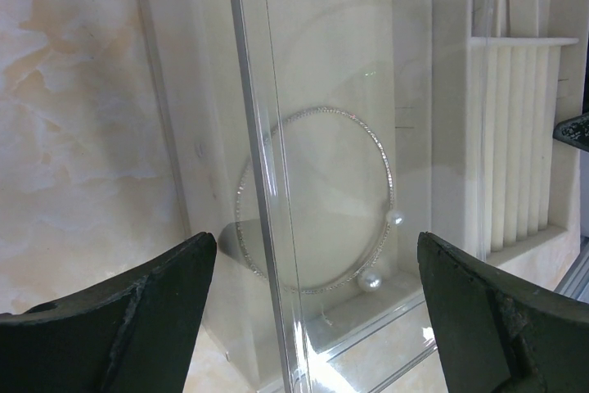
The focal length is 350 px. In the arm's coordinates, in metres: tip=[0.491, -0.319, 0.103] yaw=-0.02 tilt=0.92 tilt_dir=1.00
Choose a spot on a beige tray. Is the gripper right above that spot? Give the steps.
Beige tray: pixel (527, 164)
Going straight down, the gripper lands at: (238, 213)
Offset right in the image ≈ 0.190 m
Offset up in the image ≈ 0.030 m
Image right, in the arm's axes = (cos(yaw), sin(yaw)) = (cos(-0.02), sin(-0.02)) = (1.000, -0.020)
Image up, in the arm's axes = (-sin(yaw), cos(yaw)) = (0.020, 1.000)
Move = offset right × image right + offset up × image up = 0.190 × (1.000, -0.020) + 0.030 × (0.020, 1.000) = (0.191, 0.026) m
Target = tip + move = (0.491, -0.319) + (0.191, 0.026) = (0.682, -0.293) m
Length of the move = √(0.191² + 0.026²) = 0.193 m
Lined up (within 0.02 m)? 0.193 ≥ 0.02, so no
